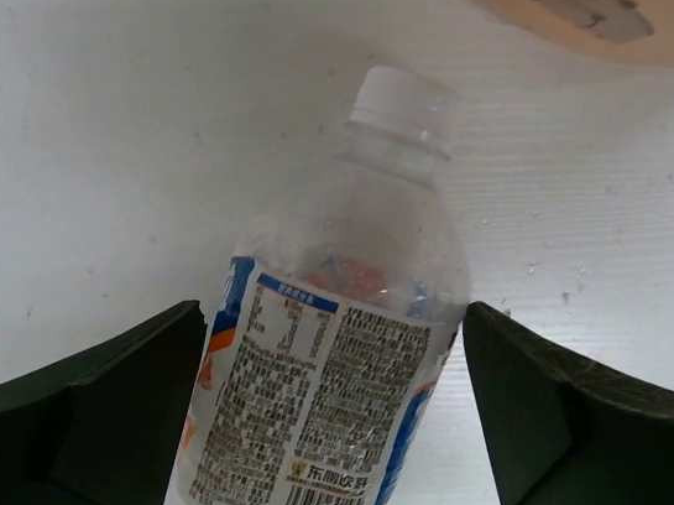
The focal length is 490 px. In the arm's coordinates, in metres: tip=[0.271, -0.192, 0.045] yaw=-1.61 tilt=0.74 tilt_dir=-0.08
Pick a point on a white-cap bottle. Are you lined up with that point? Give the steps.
White-cap bottle: at (345, 297)
Spot straight below the gripper: (332, 310)
Gap right in the image ≈ 0.004 m
Gap up in the image ≈ 0.011 m
Image right, in the arm's axes = (cos(yaw), sin(yaw)) = (cos(-1.61), sin(-1.61)) = (-0.039, -0.999)
Image up, in the arm's axes = (-sin(yaw), cos(yaw)) = (0.999, -0.039)
Move = gap right × image right + gap up × image up = 0.004 × (-0.039, -0.999) + 0.011 × (0.999, -0.039) = (0.011, -0.004) m
Goal = tip + move = (0.271, -0.192) + (0.011, -0.004) = (0.282, -0.196) m
Distance to move = √(0.011² + (-0.004)²) = 0.012 m
Lined up (within 0.02 m)? 0.012 < 0.02, so yes
